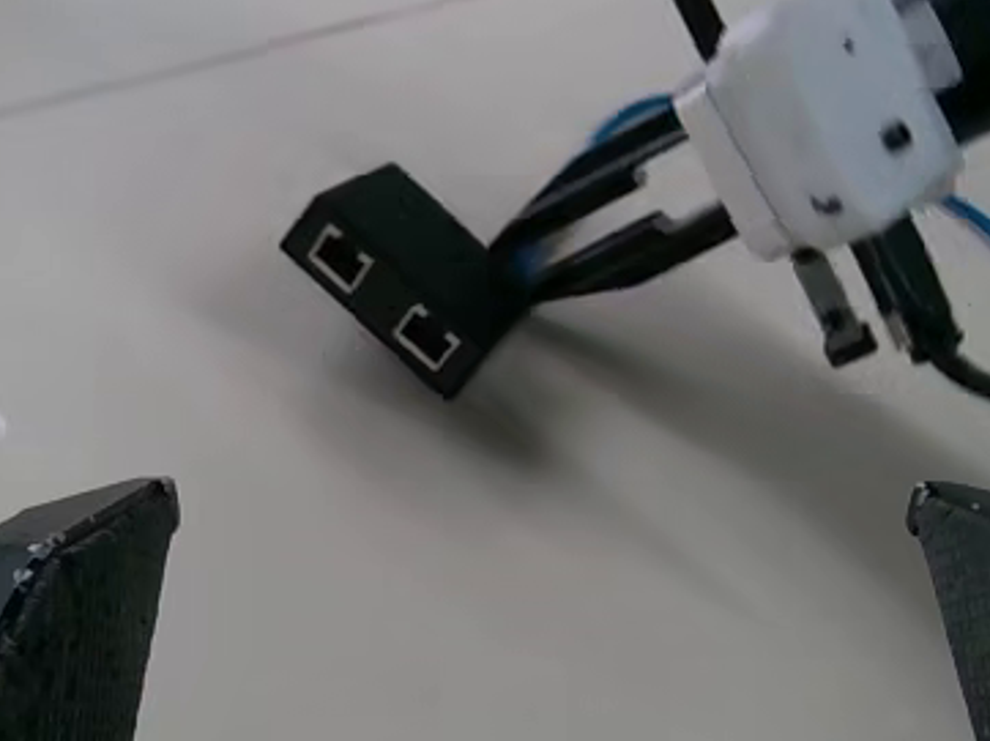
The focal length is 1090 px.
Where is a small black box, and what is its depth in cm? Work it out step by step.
Location: (373, 239)
Endpoints: (324, 192), (490, 348)
Span in pixels = sqrt((490 - 324)^2 + (348 - 192)^2) = 228 px
Actual span: about 5.7 cm
Depth = focal length * actual span / span in pixels = 1090 * 5.7 / 228 = 27.2 cm
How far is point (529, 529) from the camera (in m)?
0.26
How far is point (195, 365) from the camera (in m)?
0.26
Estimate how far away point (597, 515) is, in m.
0.27
